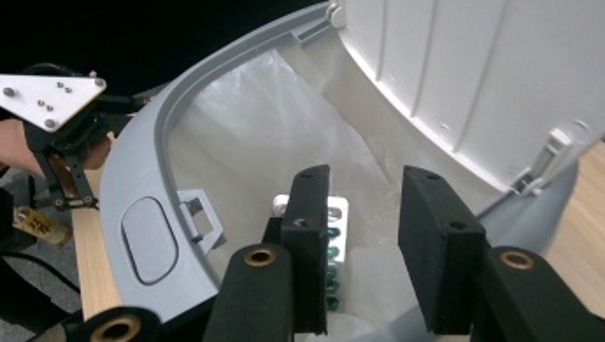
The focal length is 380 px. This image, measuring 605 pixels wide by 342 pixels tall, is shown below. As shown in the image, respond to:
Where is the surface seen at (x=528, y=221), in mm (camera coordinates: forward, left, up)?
(137, -85, -19)

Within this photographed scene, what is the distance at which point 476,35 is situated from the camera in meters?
0.14

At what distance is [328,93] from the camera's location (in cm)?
24.7

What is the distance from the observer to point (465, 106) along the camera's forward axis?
0.537 ft

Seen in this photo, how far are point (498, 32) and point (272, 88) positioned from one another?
0.454 feet

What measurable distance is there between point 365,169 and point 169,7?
81.9cm

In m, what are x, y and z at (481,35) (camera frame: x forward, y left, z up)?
(0.137, -0.067, 0.050)

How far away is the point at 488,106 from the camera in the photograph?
0.15 m

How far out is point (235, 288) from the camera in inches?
2.52

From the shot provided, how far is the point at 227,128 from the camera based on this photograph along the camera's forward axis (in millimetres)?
236

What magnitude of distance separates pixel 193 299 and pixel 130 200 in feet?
0.20

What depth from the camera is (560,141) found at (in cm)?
12.4

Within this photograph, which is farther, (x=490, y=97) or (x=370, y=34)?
(x=370, y=34)

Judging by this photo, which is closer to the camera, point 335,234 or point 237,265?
point 237,265

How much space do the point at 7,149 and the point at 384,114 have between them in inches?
14.97

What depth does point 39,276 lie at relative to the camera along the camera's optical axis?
1.27 metres

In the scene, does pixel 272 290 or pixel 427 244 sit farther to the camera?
pixel 427 244
